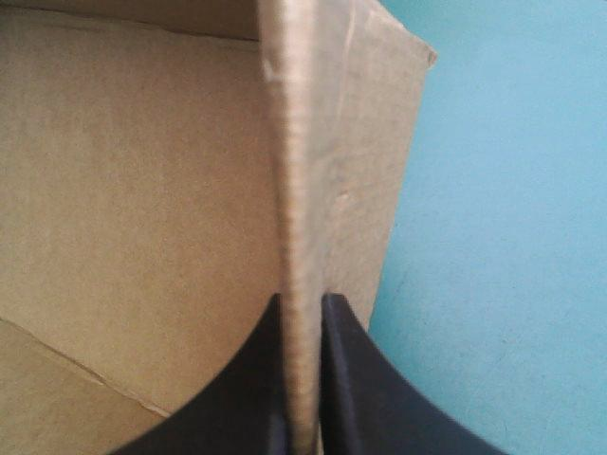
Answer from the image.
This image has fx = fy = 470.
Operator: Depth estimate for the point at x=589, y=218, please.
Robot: Roughly 342 millimeters.
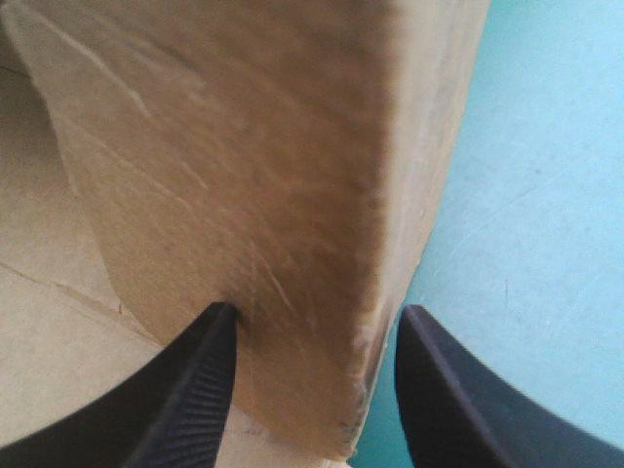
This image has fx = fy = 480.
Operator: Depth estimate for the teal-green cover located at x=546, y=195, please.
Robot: Roughly 208 millimeters.
